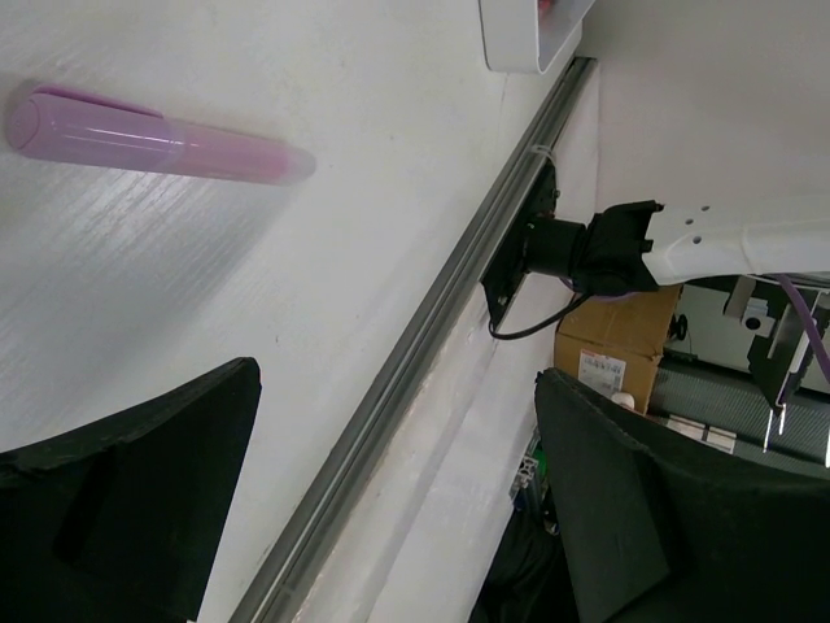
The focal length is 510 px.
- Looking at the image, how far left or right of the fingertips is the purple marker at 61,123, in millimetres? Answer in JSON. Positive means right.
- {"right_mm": -99}
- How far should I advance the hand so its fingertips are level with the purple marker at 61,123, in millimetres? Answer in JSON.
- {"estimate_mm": 56}
